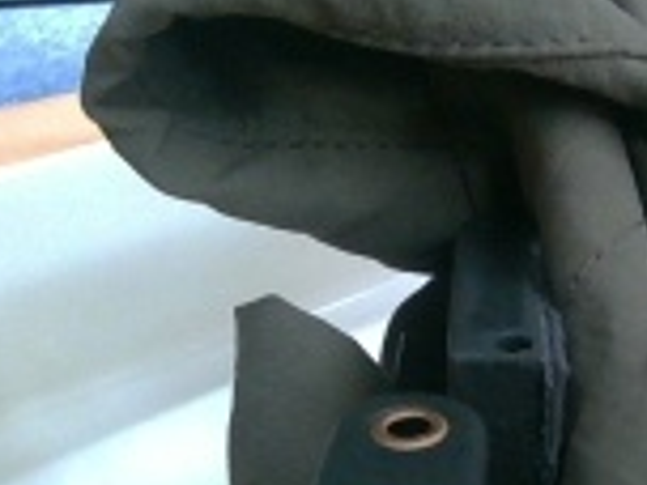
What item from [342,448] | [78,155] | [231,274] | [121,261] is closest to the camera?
[342,448]

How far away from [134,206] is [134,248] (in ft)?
0.05

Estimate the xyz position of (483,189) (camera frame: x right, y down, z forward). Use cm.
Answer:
(1.8, -0.6, 10.4)

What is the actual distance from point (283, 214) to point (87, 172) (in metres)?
0.17

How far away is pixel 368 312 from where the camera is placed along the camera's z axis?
36.0 cm

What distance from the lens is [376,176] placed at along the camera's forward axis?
0.10 metres

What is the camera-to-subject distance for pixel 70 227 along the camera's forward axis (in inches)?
10.80

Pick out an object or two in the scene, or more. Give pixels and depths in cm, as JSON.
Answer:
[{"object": "cloth", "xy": [615, 278], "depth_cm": 8.3}, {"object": "white tray", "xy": [83, 363], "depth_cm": 30.9}]

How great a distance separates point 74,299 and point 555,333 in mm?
228

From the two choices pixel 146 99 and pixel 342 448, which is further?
pixel 146 99

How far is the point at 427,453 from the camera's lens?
7.0cm

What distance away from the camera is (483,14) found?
0.09 meters

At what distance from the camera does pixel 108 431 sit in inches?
12.19

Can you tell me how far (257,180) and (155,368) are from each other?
0.771 feet

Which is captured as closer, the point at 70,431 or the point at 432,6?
the point at 432,6

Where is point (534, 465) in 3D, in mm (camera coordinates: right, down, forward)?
(18, 19, 77)

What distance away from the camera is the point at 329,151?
0.343 ft

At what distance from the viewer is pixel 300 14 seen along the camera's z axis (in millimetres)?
92
